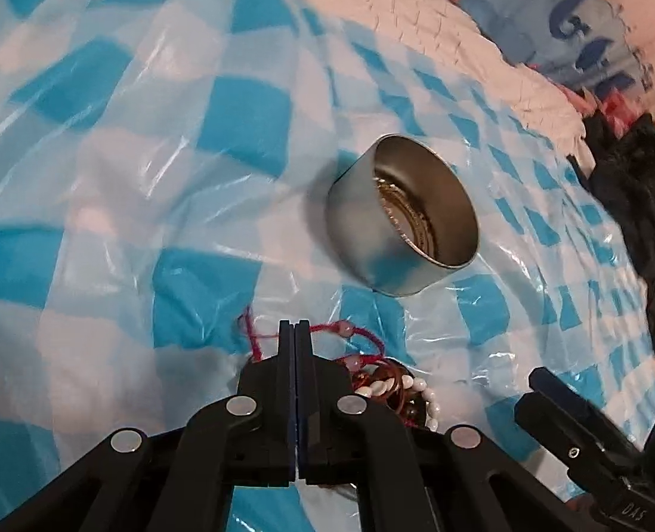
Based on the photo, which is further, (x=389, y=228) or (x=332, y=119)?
(x=332, y=119)

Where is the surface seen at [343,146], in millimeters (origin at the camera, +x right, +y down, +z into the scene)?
(13, -88, 263)

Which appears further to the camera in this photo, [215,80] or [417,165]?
[417,165]

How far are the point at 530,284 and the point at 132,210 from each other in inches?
12.34

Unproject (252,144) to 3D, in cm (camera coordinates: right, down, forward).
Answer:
(-4.0, -6.5, 18.7)

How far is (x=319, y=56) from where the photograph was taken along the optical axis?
0.824 feet

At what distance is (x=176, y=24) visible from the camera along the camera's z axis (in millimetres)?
175

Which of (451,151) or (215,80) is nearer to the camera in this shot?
(215,80)

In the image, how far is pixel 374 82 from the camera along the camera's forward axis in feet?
1.144

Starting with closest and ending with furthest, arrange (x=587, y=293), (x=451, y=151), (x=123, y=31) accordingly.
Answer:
(x=123, y=31), (x=451, y=151), (x=587, y=293)

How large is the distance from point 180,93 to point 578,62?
1.445 metres

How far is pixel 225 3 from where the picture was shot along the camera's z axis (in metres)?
0.210

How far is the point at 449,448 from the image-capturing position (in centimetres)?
6.6

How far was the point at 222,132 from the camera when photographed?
0.177 m

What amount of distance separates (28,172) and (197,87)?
4.00 inches

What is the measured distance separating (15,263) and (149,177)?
0.078 m

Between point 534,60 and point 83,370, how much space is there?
1.266m

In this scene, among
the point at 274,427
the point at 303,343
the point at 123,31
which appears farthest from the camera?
the point at 123,31

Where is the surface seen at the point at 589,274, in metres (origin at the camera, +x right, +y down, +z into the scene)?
(0.385, 0.019, 0.438)

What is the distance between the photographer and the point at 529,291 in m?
0.298

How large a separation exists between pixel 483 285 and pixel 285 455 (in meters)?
0.250

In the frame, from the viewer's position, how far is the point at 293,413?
0.267 feet

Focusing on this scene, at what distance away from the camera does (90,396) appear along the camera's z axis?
106 mm
